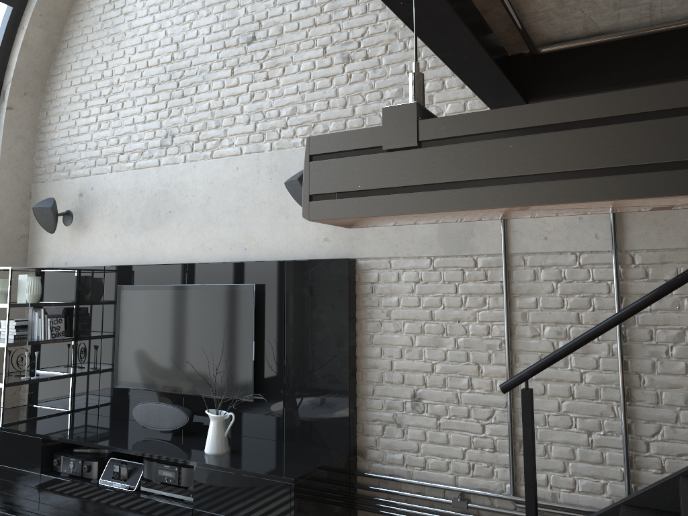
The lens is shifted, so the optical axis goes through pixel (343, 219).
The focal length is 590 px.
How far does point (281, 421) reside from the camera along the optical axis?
3860mm

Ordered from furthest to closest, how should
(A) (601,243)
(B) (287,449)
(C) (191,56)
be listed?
(C) (191,56) > (B) (287,449) > (A) (601,243)

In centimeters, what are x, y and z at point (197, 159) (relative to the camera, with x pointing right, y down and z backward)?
(-113, -46, -457)

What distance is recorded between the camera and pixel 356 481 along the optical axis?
3.66 meters

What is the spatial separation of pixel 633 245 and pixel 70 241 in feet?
14.5

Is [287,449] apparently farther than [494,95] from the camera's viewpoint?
Yes

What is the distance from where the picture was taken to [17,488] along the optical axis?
411cm

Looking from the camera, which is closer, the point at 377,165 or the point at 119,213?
the point at 377,165

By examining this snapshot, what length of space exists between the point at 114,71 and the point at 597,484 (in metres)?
4.69

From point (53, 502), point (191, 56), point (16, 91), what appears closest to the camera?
point (53, 502)

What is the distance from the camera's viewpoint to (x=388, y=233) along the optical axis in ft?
12.2

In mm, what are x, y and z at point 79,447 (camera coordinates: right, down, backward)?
(-1825, 1572, -4103)

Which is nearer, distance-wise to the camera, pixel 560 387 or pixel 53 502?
pixel 560 387

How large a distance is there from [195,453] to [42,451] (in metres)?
1.26

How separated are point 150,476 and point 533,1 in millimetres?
3349

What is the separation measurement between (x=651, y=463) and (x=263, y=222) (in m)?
2.71

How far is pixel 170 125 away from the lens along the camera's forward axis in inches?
187

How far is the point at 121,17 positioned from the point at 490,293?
155 inches

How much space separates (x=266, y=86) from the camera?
4311mm

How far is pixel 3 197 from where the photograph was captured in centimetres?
527

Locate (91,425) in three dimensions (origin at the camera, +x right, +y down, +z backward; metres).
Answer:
(-1.84, 1.50, -4.31)

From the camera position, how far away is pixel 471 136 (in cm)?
72

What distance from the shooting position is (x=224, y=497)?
328 centimetres
